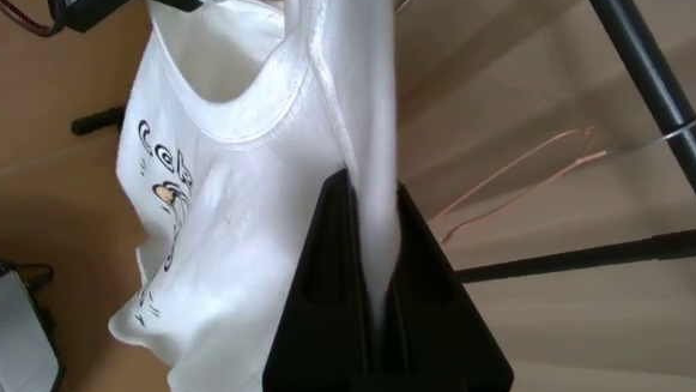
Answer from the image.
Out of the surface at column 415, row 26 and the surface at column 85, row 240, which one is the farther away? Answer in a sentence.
The surface at column 85, row 240 is the more distant one.

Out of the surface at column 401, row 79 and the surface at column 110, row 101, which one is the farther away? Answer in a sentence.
The surface at column 110, row 101 is the more distant one.

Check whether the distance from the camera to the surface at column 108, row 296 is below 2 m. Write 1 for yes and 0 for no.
1

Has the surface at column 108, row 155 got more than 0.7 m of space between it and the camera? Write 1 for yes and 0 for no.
1

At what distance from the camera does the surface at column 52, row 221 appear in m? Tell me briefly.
The depth is 0.980 m.

